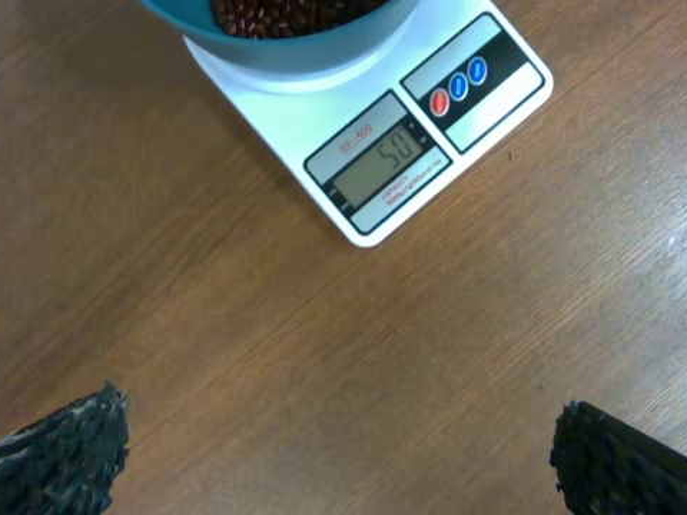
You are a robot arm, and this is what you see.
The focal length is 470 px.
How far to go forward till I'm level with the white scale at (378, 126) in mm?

201

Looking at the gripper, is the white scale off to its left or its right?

right

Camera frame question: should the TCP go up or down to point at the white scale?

up

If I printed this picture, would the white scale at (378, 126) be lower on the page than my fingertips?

no

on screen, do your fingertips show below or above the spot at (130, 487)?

above

